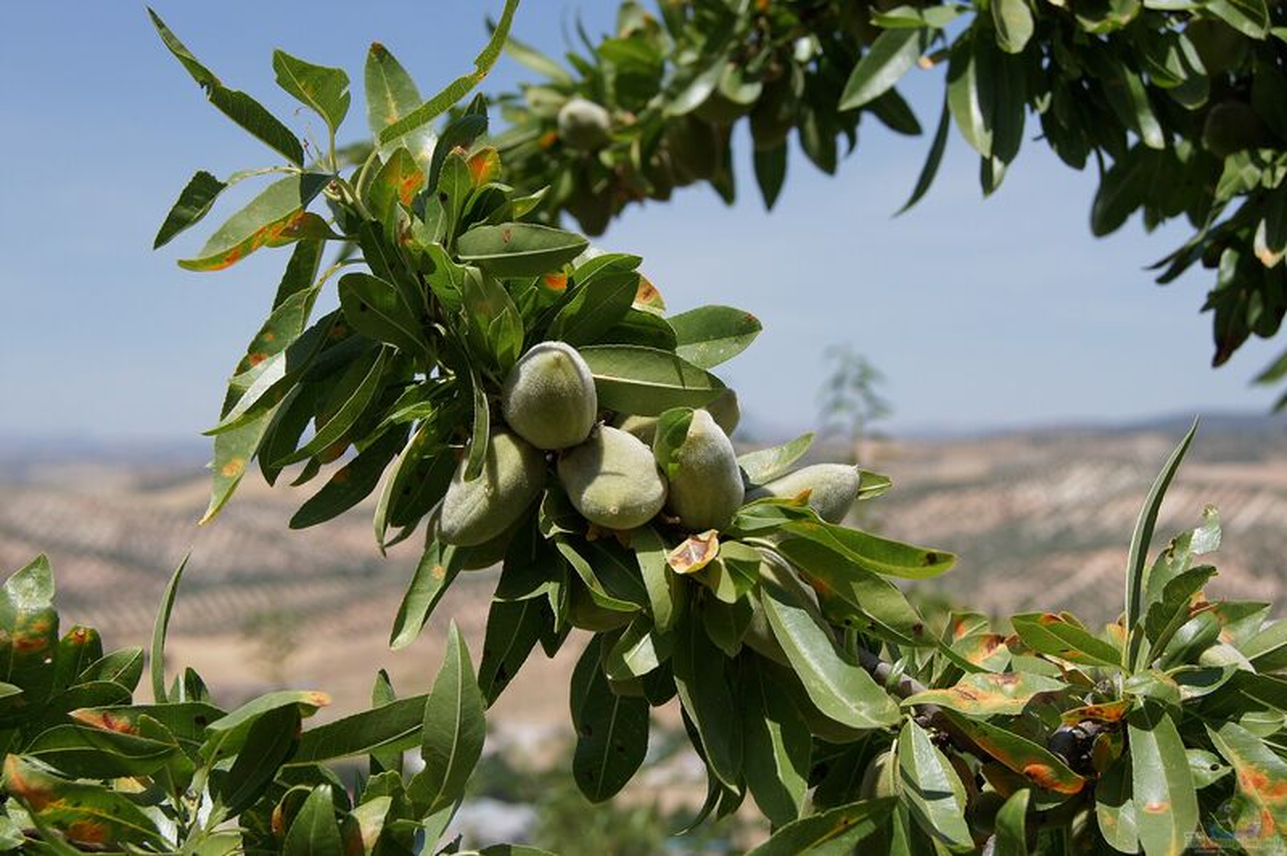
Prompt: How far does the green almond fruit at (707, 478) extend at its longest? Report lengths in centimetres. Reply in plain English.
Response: In the real world, the longest dimension of the green almond fruit at (707, 478) is about 3.6 cm.

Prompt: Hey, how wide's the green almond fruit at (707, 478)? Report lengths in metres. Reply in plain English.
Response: The span of the green almond fruit at (707, 478) from edge to edge is 0.021 m.

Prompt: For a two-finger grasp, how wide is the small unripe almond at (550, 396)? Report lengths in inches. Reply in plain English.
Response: The small unripe almond at (550, 396) has a width of 1.1 in.

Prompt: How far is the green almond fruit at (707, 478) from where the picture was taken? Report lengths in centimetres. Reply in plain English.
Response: Relative to the camera, the green almond fruit at (707, 478) sits at a depth of 56.0 cm.

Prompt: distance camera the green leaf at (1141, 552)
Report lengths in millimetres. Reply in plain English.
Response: The green leaf at (1141, 552) sits 616 mm from the camera.

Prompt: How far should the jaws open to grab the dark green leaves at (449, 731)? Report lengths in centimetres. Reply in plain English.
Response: The span of the dark green leaves at (449, 731) from edge to edge is 1.7 cm.

